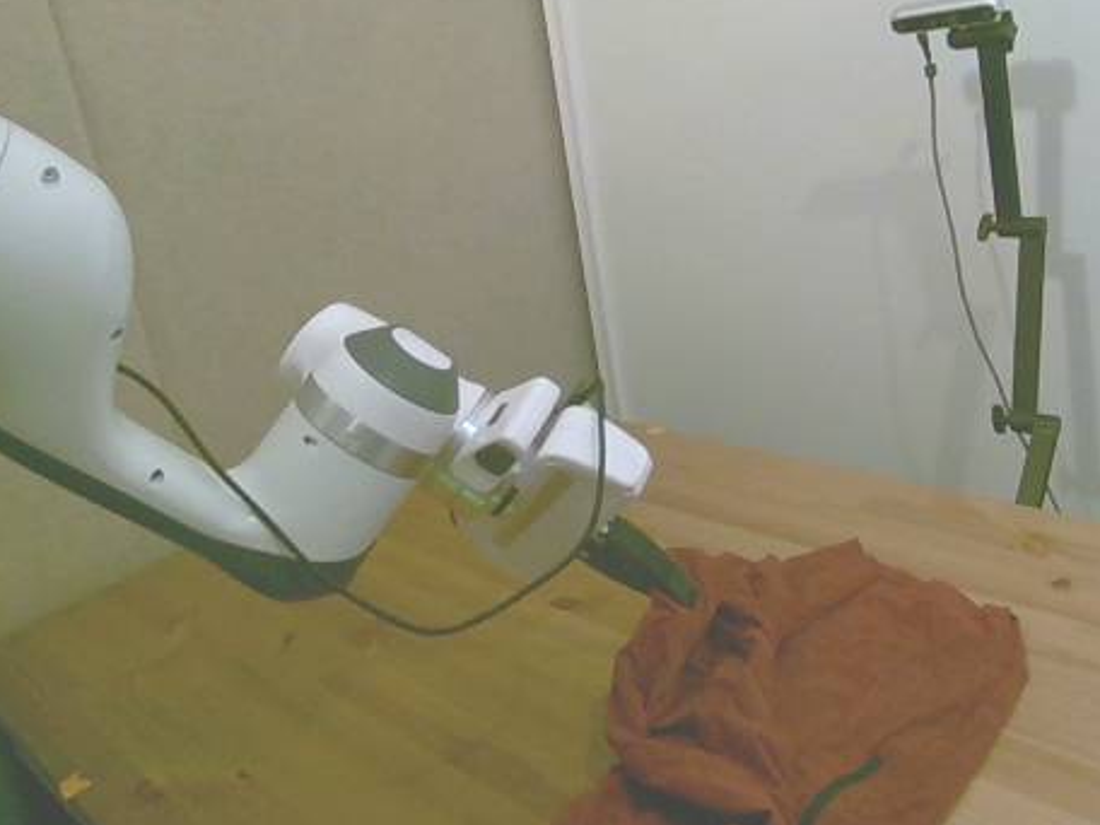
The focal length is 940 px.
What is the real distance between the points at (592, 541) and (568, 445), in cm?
11.1
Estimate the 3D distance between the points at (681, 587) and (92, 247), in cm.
46.2
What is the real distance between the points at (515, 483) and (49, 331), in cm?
31.4
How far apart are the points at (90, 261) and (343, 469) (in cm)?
19.0
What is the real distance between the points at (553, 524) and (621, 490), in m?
0.086
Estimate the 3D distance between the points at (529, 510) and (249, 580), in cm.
20.4
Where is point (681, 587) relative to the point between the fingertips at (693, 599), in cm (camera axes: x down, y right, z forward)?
-1.3, -1.0, -1.0
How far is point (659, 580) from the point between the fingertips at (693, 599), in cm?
3.9
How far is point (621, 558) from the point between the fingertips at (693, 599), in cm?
6.9
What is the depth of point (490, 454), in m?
0.639
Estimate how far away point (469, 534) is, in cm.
74.7
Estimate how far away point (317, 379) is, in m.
0.578
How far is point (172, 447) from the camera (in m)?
0.546
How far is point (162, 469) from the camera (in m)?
0.517
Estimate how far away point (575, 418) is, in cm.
64.5
